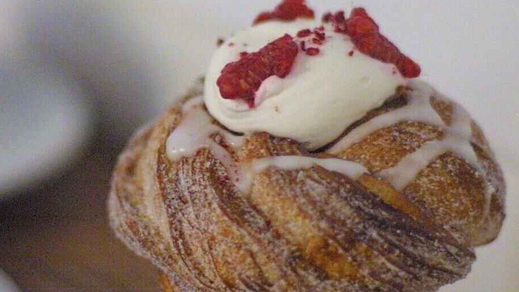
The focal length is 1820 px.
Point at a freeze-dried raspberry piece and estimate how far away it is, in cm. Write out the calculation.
Location: (257, 69)
Edge pixels: (221, 93), (296, 43)
Apparent span = √((296 - 221)² + (93 - 43)²) = 90 px
True span ≈ 1.9 cm
Distance from the camera = focal length × true span / apparent span = 1820 × 1.9 / 90 = 38.4 cm
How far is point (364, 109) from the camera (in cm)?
38.4
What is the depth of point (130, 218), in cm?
38.8
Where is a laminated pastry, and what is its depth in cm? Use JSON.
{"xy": [304, 259], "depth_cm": 36.2}
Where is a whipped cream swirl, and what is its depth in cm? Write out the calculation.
Location: (304, 88)
Edge pixels: (205, 88), (405, 81)
Apparent span = √((405 - 205)² + (88 - 81)²) = 200 px
True span ≈ 4.2 cm
Distance from the camera = focal length × true span / apparent span = 1820 × 4.2 / 200 = 38.2 cm
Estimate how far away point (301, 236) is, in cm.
36.1
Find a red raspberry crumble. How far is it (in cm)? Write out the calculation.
Location: (371, 39)
Edge pixels: (324, 13), (418, 74)
Apparent span = √((418 - 324)² + (74 - 13)²) = 112 px
True span ≈ 2.4 cm
Distance from the camera = focal length × true span / apparent span = 1820 × 2.4 / 112 = 39.0 cm
